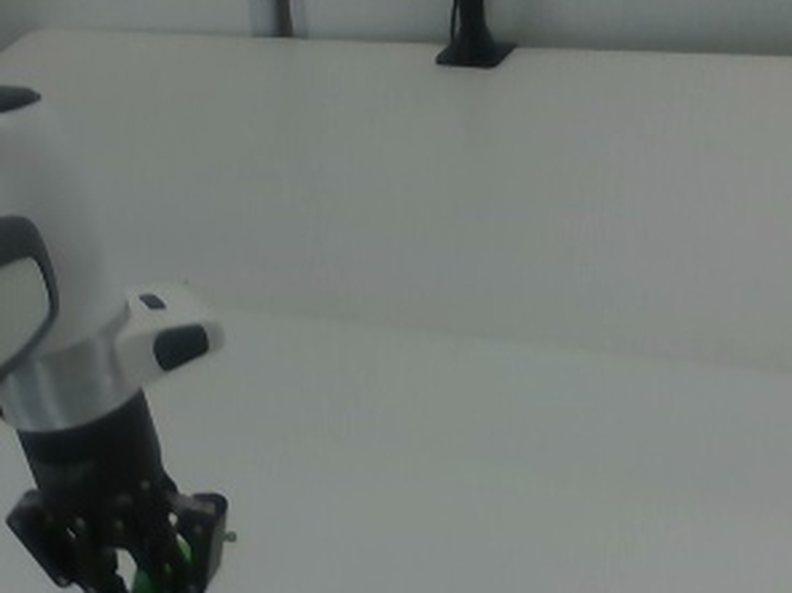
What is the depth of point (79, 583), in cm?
98.5
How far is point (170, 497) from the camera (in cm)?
92.7
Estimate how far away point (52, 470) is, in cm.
89.5
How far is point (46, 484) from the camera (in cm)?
90.3
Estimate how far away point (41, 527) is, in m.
0.966
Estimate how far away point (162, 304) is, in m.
0.895
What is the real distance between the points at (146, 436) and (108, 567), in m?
0.117
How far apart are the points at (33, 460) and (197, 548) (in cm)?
10.6
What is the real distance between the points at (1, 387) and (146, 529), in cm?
12.9
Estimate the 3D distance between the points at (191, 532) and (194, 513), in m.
0.011
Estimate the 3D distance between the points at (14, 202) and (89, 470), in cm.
16.6
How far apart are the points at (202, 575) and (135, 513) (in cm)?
5.3
